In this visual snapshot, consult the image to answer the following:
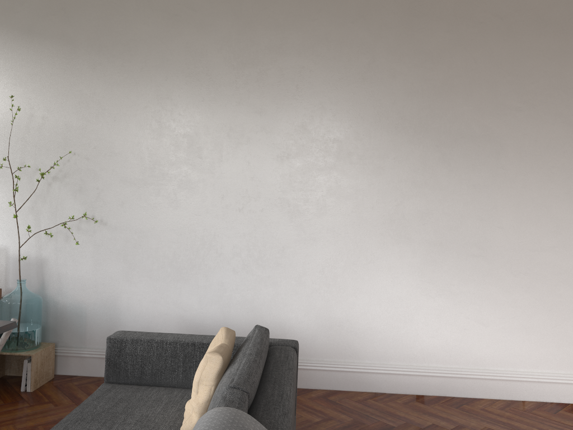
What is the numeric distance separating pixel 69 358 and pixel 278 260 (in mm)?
2017

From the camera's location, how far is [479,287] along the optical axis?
4.16 meters

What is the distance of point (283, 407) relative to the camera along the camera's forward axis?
84.4 inches

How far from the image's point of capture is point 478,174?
13.6 ft

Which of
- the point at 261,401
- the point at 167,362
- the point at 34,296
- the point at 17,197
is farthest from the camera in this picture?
the point at 17,197

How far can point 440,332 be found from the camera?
4.18m

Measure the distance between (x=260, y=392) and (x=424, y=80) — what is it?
297 centimetres

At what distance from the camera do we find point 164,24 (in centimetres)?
421

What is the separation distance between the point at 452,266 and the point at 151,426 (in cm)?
275

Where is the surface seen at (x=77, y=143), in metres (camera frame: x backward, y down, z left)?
(-4.27, -0.71, 1.80)

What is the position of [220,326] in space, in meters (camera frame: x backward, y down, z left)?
(-4.26, 0.86, 0.56)

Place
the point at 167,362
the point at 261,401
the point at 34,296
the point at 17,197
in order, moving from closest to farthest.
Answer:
the point at 261,401, the point at 167,362, the point at 34,296, the point at 17,197

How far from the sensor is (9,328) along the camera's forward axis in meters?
2.97

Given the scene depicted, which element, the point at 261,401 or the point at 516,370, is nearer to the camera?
the point at 261,401

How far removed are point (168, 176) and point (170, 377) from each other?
1.78 meters

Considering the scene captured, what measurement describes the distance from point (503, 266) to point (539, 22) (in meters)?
2.03

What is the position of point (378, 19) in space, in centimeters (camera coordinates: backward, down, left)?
(-413, -171, -77)

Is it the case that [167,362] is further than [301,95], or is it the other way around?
[301,95]

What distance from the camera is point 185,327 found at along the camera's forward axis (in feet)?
14.0

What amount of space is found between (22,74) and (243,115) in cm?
195

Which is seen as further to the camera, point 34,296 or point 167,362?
point 34,296

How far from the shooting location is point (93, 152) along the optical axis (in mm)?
4265

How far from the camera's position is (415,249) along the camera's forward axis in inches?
164
